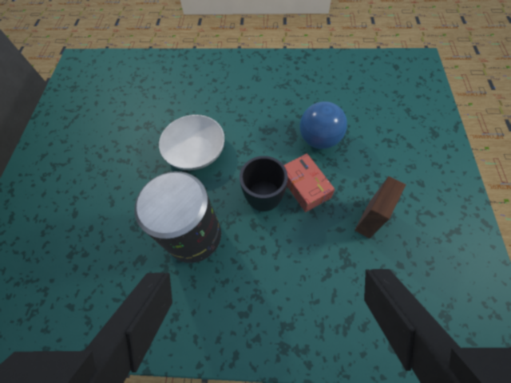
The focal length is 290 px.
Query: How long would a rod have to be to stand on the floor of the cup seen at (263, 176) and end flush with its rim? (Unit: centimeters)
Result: About 5.2cm.
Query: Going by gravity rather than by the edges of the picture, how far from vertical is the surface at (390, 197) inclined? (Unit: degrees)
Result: About 90 deg.
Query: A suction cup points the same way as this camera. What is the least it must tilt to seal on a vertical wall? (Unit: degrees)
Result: About 63 deg.
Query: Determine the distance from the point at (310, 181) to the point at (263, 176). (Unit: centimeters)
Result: About 6.6cm.
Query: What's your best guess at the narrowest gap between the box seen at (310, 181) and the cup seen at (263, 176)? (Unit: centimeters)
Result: About 0.7cm.
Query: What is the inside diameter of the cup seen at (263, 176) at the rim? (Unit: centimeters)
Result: About 5.2cm.
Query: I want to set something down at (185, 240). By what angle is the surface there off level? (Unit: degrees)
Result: About 90 deg.
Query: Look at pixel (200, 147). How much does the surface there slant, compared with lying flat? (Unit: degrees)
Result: About 0 deg.
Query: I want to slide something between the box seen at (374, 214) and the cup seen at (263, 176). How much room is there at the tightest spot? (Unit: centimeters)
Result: About 10.0cm.
